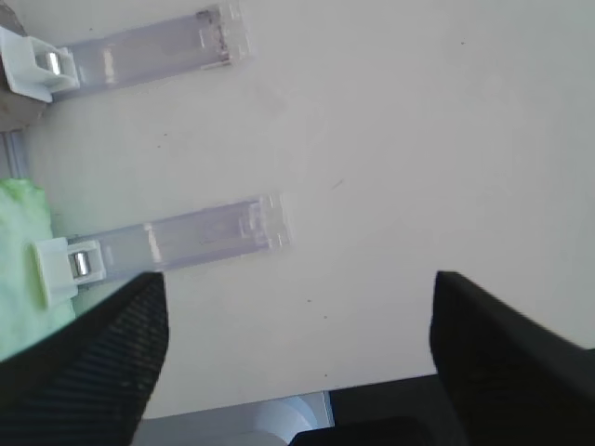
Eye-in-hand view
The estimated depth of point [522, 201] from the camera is 292 mm.
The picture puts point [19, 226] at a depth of 249 mm.
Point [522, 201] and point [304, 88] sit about 158 mm from each other.
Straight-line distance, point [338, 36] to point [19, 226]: 219 mm.
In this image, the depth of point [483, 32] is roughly 290 mm.
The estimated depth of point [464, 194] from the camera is 293 mm.
